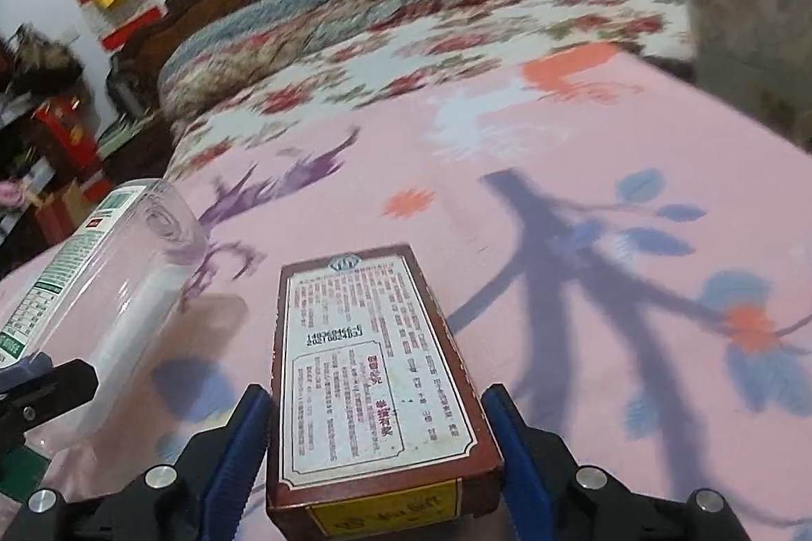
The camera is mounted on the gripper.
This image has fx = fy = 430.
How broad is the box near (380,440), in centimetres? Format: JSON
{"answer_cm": 5.0}
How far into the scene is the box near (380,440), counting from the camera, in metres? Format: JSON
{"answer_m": 0.095}
